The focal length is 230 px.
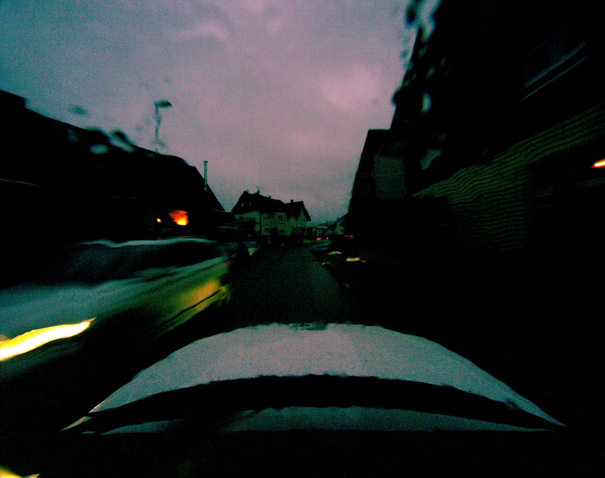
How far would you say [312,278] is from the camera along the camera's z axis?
877 centimetres

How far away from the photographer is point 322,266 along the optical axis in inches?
507

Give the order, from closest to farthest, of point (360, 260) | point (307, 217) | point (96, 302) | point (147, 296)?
point (96, 302), point (147, 296), point (360, 260), point (307, 217)

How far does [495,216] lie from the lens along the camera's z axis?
659 centimetres

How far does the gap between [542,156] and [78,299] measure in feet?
28.9

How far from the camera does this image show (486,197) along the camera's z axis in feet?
22.5

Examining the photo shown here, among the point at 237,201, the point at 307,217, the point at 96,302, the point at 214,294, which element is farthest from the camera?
the point at 307,217

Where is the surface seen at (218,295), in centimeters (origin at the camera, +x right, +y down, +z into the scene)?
(-181, 116, 463)

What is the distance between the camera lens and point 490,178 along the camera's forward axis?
6675 millimetres

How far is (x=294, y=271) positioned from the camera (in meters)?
10.8

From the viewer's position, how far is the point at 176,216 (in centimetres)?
2041

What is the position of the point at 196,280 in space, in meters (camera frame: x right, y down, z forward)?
(-1.86, 0.72, 3.82)

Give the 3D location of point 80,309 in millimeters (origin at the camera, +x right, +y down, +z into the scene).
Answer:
(-2322, 733, 2327)

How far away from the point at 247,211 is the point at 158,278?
1852 inches

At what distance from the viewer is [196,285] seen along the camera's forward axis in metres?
3.80

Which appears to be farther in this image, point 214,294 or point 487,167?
point 487,167

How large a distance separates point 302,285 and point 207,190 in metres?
16.4

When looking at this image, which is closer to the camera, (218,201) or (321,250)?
(218,201)

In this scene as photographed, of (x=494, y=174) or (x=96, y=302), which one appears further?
(x=494, y=174)

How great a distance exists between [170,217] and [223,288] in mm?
18546

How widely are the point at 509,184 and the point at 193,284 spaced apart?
8.02 meters

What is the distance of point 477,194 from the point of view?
7.17 m

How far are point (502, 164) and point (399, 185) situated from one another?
14.9 meters
